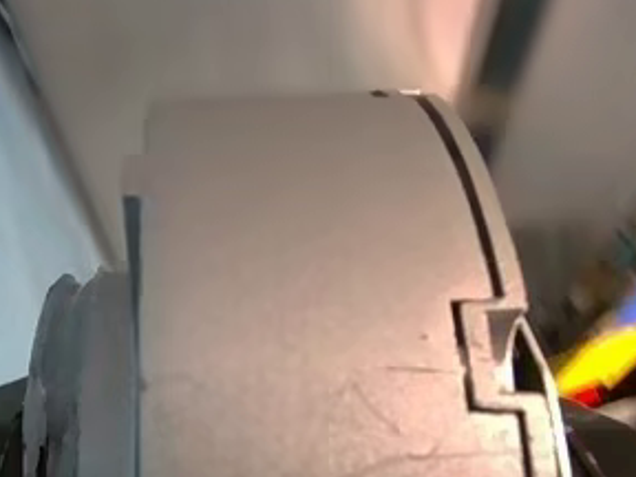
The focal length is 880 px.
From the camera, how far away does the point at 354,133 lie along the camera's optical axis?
0.274ft

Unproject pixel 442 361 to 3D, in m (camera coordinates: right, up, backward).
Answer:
(0.010, -0.010, -0.069)

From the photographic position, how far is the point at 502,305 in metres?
0.073

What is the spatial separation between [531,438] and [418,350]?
11 mm

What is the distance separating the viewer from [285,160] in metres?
0.080

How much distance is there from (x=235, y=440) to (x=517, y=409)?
0.022 meters

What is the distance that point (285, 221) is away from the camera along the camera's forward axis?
0.074 meters

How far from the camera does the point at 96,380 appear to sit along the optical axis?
74 mm

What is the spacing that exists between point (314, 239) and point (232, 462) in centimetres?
2.1

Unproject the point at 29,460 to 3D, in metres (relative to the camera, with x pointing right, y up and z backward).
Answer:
(-0.025, -0.019, -0.071)

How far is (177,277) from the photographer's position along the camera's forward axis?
0.225 ft

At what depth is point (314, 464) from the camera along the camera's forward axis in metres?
0.063

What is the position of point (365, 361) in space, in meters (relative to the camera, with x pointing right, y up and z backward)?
(0.004, -0.010, -0.068)

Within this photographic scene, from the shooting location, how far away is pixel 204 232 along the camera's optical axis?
0.072 m

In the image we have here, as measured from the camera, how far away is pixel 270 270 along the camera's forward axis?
0.071m
